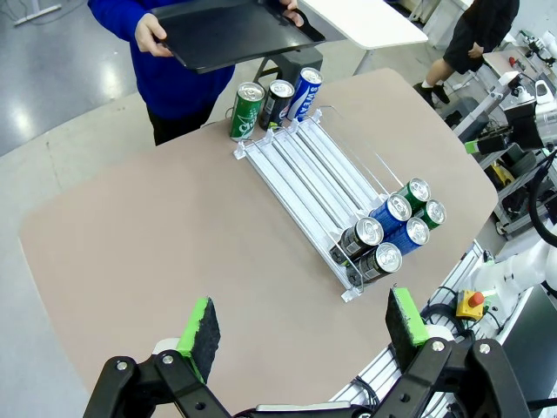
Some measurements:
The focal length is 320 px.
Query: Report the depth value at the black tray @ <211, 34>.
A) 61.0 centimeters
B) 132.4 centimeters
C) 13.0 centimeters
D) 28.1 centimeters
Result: A
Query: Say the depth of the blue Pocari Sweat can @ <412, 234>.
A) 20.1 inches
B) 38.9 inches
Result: A
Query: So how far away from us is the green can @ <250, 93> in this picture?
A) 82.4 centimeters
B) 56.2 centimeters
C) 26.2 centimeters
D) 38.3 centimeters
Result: B
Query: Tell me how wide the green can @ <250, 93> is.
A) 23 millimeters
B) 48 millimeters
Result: B
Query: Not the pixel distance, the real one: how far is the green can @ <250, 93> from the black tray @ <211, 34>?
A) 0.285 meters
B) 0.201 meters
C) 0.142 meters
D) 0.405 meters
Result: B
